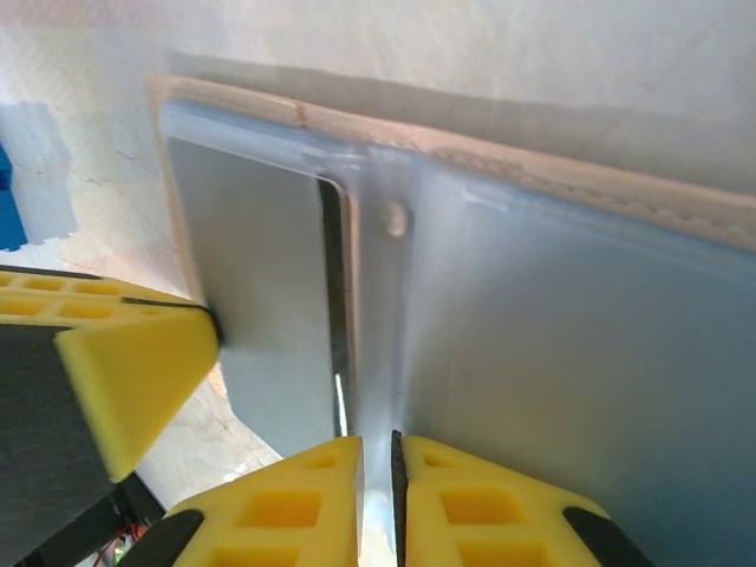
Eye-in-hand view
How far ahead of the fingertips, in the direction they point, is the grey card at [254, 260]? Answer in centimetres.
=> 3.8 centimetres or so.
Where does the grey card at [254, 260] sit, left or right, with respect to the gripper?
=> Left, that's it.
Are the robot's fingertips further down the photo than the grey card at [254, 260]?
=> Yes.
